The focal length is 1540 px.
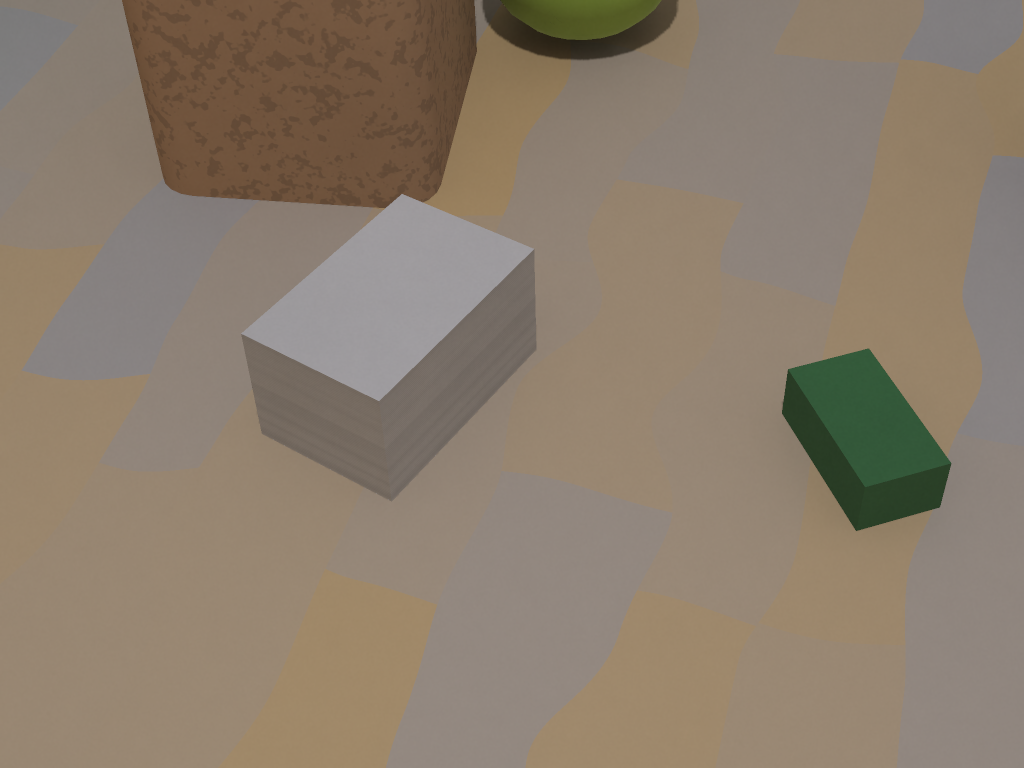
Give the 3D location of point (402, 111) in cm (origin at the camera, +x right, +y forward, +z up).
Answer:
(-2.9, 40.2, 7.1)

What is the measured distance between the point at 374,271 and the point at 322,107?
0.225ft

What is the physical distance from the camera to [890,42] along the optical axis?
0.476 m

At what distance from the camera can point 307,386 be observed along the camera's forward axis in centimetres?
34.0

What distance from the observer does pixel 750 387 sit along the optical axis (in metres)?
0.372

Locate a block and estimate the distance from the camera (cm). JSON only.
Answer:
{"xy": [393, 344], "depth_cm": 33.9}

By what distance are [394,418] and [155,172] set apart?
0.477 ft

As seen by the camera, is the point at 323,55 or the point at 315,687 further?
the point at 323,55

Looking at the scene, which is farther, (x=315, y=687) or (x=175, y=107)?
(x=175, y=107)

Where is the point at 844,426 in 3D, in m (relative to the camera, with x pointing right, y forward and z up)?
(0.074, 0.342, -0.009)

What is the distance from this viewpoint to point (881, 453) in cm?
33.6

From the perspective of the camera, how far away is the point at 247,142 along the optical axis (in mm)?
415

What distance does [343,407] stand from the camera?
0.336 meters

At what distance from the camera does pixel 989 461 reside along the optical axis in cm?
35.3

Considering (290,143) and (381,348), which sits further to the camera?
(290,143)

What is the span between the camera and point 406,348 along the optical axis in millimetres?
338

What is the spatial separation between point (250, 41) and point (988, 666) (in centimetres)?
23.1

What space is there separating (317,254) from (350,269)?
57mm
